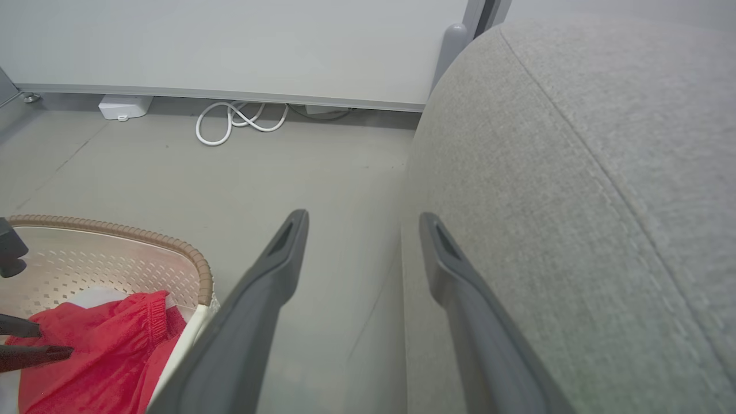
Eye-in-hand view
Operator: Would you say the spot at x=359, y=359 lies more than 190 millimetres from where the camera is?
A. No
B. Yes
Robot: B
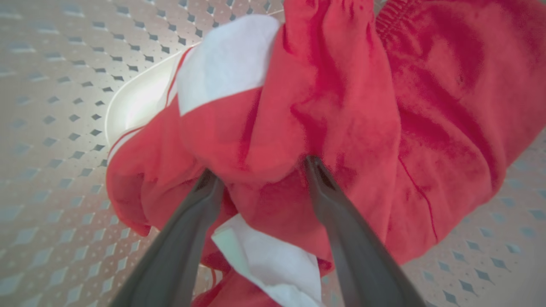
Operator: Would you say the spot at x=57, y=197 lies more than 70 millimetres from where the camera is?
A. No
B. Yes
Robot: B
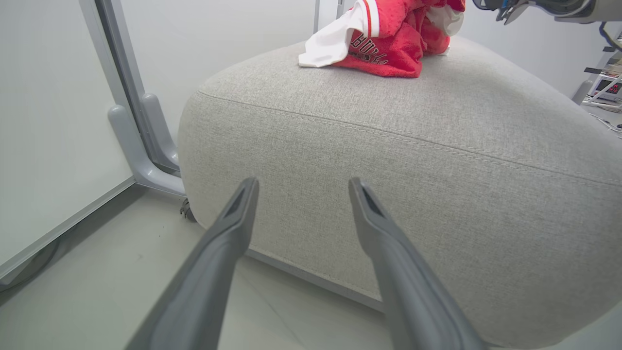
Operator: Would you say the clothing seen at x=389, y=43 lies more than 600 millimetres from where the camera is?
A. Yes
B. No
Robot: B
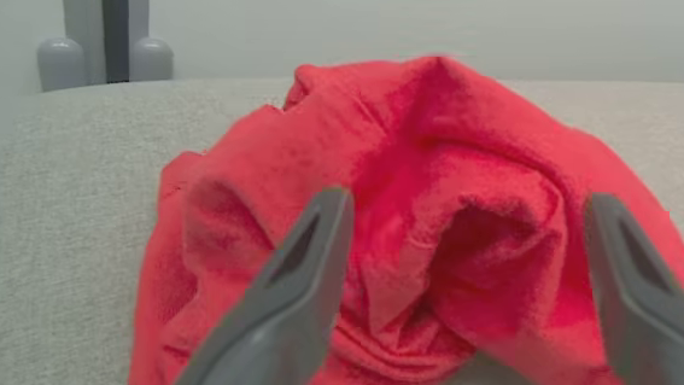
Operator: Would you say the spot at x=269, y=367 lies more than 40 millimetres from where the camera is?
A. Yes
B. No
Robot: A
